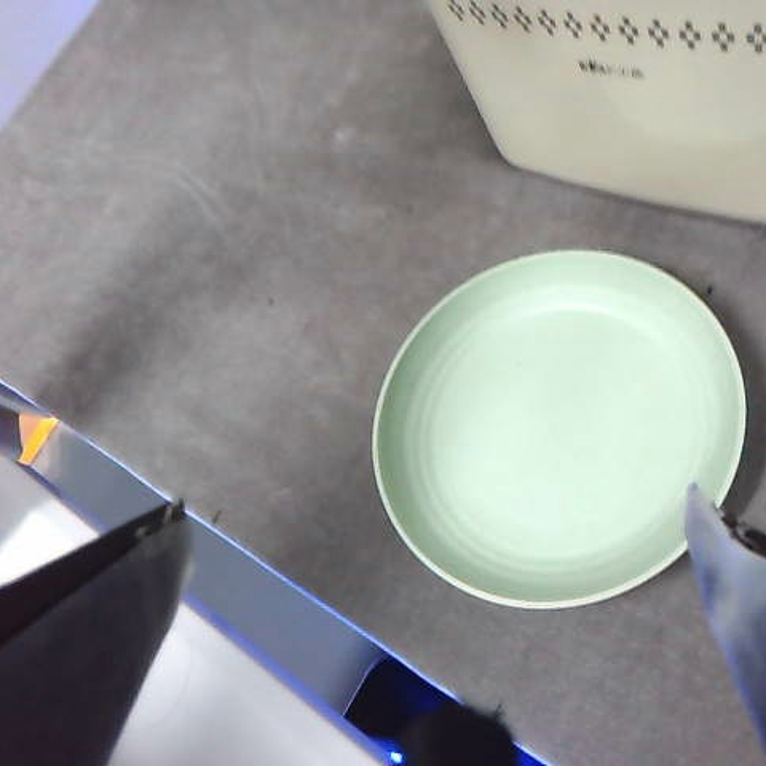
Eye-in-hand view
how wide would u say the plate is Probably around 0.196 m.
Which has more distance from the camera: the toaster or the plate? The plate, by depth.
